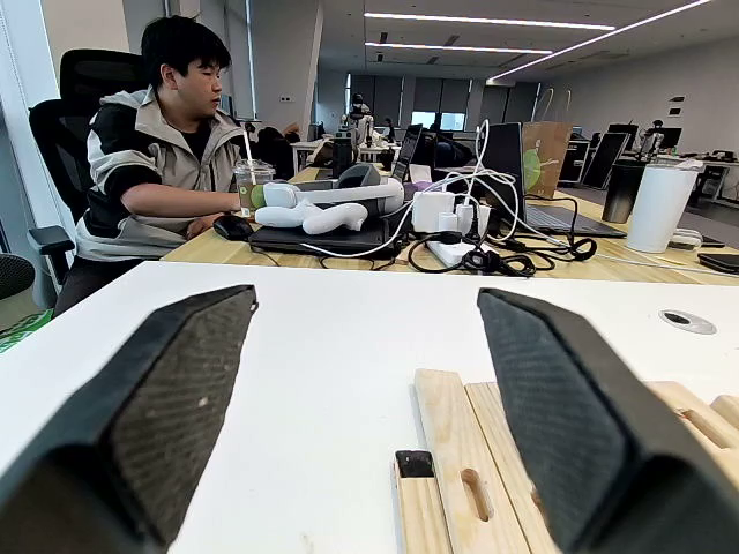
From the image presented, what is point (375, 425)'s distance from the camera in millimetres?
259

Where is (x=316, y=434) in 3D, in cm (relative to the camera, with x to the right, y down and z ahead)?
(-3.6, 10.5, 24.8)

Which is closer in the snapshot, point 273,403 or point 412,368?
point 273,403

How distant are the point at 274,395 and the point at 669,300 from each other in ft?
1.789

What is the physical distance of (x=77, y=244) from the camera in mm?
876

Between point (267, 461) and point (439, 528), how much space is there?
11.2 centimetres

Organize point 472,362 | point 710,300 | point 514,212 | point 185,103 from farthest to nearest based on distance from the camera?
point 185,103, point 514,212, point 710,300, point 472,362

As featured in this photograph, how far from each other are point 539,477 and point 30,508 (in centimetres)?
7.9

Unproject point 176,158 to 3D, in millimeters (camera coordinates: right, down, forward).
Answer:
(-523, -349, 962)

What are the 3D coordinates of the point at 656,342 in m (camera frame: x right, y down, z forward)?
(0.319, 0.062, 0.387)

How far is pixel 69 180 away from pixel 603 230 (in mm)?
1448

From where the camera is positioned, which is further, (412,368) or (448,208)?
(448,208)

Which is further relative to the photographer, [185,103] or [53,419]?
[185,103]

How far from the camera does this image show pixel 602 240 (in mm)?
801

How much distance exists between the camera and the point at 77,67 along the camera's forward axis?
3.119ft

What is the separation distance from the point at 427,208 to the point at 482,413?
49.0 cm

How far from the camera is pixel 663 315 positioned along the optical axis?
1.470 ft

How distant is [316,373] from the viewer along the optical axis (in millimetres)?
309

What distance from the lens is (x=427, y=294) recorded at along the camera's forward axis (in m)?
0.471

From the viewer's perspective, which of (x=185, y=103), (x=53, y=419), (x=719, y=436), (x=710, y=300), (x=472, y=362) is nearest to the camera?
(x=53, y=419)

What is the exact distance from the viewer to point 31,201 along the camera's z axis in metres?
1.224

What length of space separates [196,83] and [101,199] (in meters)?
0.404

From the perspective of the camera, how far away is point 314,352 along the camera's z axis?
337 mm
